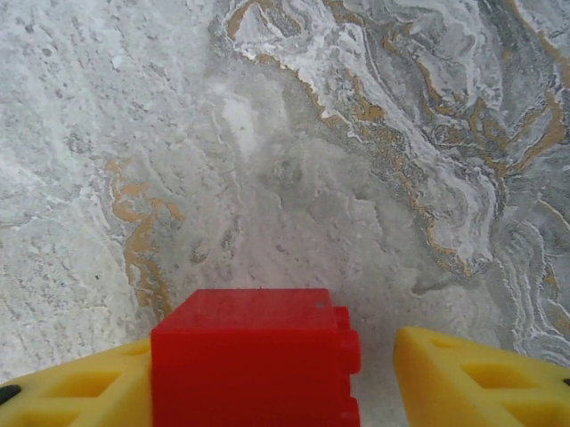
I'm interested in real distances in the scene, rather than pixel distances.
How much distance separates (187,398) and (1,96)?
10.1 cm

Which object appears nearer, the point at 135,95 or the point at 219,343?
the point at 219,343

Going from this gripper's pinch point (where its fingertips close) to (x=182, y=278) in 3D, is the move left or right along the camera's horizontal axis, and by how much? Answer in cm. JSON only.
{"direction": "left", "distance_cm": 3.1}

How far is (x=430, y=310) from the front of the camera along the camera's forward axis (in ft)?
0.323

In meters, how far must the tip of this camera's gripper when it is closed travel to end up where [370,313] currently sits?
0.025

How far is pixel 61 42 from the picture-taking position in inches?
3.90

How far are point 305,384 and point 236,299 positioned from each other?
3.0 cm

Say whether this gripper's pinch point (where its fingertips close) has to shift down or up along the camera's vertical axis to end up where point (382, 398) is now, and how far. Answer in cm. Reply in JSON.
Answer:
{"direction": "down", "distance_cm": 1.8}

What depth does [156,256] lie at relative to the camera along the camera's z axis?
0.101 meters

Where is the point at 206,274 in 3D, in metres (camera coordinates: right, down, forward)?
(-0.023, 0.018, 0.101)

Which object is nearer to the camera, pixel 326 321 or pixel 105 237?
pixel 326 321

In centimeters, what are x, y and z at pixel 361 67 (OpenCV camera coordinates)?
(2.1, -4.1, 9.5)

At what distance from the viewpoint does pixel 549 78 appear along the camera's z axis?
0.093 metres

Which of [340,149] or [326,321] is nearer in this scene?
[326,321]

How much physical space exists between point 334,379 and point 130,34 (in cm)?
10.4

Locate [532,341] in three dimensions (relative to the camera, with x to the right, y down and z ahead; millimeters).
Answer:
(70, 36, 97)

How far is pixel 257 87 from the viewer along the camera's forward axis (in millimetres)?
97

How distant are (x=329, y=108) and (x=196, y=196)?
0.045 m

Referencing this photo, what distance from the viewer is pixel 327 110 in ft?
0.317

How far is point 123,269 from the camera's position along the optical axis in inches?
4.02

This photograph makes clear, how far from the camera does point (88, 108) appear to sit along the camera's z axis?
0.100 m

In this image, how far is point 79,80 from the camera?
3.92 inches

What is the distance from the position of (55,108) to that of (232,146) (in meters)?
0.053

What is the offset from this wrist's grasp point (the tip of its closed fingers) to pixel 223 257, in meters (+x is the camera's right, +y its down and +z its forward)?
(-0.019, -0.023, 0.007)

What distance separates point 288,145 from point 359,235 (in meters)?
0.032
